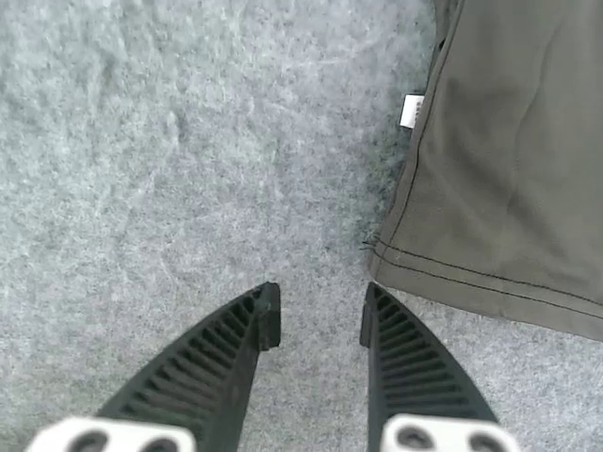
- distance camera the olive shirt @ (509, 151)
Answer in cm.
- 19.3 cm
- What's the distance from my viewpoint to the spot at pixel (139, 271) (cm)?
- 20.5 cm
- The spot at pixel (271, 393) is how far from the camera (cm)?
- 22.3 cm
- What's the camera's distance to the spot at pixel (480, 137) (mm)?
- 189 mm
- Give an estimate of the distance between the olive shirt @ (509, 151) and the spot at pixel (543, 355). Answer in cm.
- 12.1 cm
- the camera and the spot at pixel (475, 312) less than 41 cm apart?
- yep
